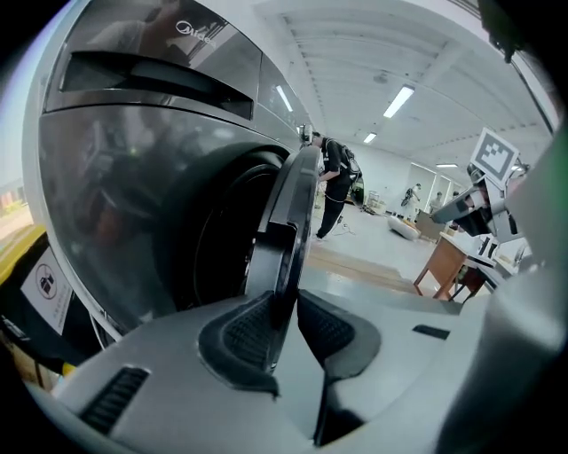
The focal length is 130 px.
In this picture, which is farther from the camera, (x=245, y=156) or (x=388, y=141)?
(x=388, y=141)

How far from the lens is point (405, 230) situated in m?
2.666

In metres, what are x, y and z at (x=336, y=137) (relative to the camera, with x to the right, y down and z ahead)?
(2.178, -3.759, 4.807)

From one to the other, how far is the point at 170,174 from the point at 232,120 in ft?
0.291

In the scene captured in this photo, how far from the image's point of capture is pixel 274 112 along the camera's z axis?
0.182 metres

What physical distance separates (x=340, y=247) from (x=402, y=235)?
2.430m

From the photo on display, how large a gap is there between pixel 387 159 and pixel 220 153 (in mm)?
6495

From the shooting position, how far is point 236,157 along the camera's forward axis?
13.7 centimetres

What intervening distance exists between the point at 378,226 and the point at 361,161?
3182 millimetres

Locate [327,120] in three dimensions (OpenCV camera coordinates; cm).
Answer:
(142.1, -354.9, 361.8)

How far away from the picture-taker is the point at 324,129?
4.375 meters

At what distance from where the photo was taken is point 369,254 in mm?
1797

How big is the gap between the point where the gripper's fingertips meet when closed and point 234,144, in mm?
170

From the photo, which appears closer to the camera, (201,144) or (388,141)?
(201,144)

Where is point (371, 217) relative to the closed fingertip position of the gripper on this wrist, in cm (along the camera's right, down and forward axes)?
(285.5, -36.1, 386.8)

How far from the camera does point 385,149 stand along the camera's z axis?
4.098 meters

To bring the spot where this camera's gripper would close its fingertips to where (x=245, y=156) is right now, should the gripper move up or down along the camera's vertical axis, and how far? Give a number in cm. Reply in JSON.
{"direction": "up", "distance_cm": 13.6}

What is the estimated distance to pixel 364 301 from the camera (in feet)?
2.281

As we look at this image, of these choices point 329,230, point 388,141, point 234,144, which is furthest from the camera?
point 388,141

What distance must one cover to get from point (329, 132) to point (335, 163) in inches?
190.12

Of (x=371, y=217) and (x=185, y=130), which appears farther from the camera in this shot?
(x=371, y=217)

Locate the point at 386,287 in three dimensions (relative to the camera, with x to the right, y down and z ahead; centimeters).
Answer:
(88.7, 53.3, 94.3)

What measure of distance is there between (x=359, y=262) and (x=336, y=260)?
13.35 inches

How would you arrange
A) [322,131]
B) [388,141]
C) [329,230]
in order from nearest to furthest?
1. [329,230]
2. [388,141]
3. [322,131]

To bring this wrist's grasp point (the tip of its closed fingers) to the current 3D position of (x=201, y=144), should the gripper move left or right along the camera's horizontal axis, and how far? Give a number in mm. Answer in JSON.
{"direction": "left", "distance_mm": 87}

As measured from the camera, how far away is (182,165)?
0.094 metres

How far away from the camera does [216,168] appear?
13.6 cm
